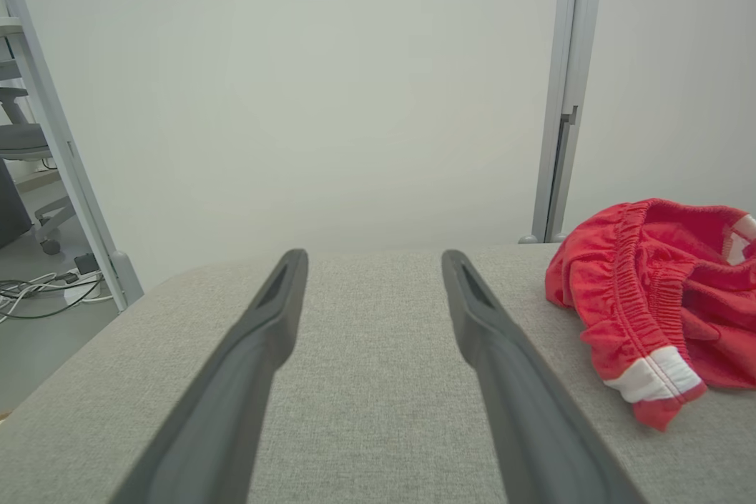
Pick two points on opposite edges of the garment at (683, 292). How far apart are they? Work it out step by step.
Physical size ≈ 14.2 cm
Endpoints: (624, 203), (747, 388)
Size in the image = √((747 − 624)² + (388 − 203)²) = 222 px
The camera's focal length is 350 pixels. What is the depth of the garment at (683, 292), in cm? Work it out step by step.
Depth = focal length × physical size / size in the image = 350 × 14.2 / 222 = 22.4 cm
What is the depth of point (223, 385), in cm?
6.4
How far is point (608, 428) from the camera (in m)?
0.213
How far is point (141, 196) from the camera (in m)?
0.770
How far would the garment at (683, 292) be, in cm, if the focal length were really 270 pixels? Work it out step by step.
Depth = focal length × physical size / size in the image = 270 × 14.2 / 222 = 17.3 cm
